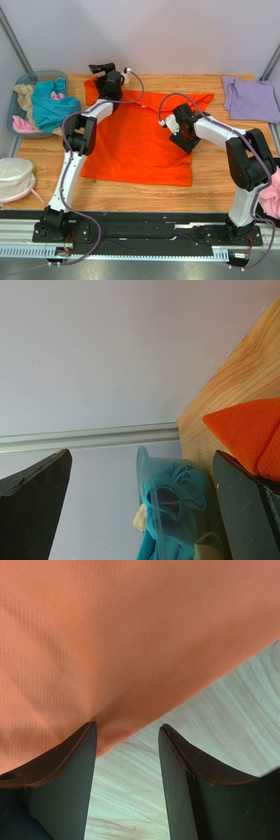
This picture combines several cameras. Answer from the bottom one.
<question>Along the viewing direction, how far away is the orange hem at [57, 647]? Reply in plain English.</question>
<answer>It's about 11.9 centimetres away.</answer>
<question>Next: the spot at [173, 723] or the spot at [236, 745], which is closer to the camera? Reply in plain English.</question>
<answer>The spot at [173, 723] is closest.</answer>
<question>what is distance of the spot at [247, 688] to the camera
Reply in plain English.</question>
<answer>About 16.8 centimetres from the camera.</answer>
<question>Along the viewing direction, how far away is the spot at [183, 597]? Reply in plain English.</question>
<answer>It's roughly 11.9 centimetres from the lens.</answer>
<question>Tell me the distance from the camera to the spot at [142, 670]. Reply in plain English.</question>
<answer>13.8 centimetres from the camera.</answer>
